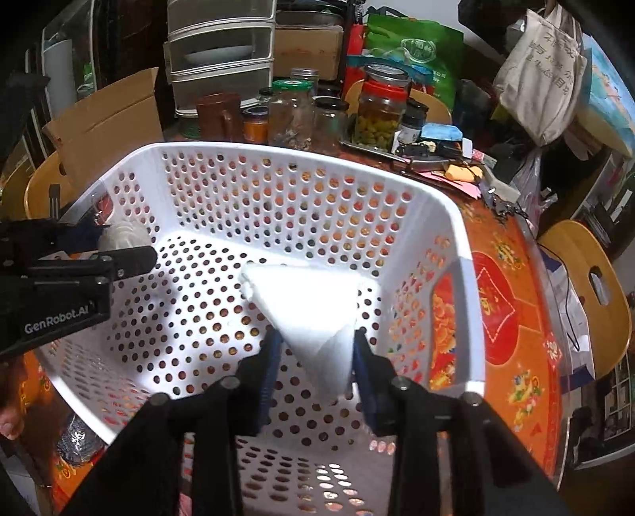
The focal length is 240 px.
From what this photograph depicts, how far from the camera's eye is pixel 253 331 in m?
0.22

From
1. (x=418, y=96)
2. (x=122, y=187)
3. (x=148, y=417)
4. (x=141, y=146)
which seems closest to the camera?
(x=148, y=417)

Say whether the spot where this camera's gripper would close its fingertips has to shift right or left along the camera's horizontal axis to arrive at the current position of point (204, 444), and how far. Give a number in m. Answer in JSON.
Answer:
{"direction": "left", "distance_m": 0.030}

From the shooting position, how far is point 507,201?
0.44 metres

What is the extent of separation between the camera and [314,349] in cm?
12.0

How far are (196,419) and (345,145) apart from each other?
488 mm

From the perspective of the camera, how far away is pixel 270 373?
0.288ft

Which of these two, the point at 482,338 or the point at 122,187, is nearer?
the point at 482,338

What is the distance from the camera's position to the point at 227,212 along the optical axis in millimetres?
244

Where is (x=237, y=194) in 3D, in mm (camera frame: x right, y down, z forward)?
(-79, -78, 227)

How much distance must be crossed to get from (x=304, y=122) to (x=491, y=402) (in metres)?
0.47

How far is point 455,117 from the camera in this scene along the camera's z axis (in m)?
0.77

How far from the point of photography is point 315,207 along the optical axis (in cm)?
21.4

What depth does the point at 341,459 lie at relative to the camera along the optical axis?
0.15 meters

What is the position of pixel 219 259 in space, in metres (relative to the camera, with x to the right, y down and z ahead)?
(-0.107, -0.014, 0.258)

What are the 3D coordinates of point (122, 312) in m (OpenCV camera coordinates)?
(-0.210, 0.044, 0.203)

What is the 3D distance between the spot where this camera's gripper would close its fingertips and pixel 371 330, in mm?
111

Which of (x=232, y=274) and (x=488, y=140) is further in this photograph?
(x=488, y=140)

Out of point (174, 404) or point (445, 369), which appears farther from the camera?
point (445, 369)

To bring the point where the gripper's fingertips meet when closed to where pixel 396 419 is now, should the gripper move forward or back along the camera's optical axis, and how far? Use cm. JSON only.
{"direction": "back", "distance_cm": 6.5}

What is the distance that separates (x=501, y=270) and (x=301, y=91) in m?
0.42

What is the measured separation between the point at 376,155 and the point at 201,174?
35.5 cm

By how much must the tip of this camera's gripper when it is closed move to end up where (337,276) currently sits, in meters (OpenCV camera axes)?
(0.011, -0.034, 0.012)

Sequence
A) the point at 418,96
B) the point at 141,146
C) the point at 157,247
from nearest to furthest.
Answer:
1. the point at 157,247
2. the point at 141,146
3. the point at 418,96

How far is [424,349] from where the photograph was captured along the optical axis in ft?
0.47

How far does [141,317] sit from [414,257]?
274mm

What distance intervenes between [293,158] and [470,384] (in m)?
0.20
